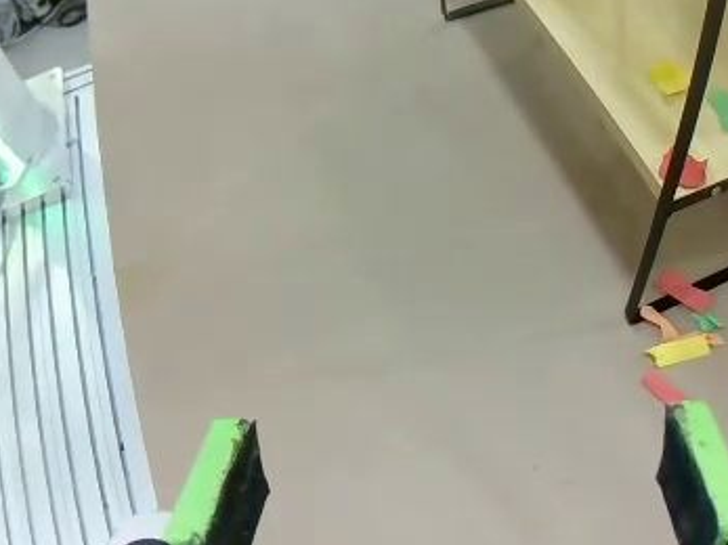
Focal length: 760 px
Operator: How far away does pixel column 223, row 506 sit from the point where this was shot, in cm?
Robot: 12.3cm
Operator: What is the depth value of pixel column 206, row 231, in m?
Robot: 0.682m
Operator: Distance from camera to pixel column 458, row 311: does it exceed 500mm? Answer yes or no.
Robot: Yes
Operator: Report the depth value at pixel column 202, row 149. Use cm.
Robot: 73.4cm
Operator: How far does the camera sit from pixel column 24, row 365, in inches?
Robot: 31.6in
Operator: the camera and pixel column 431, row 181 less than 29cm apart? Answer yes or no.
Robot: No
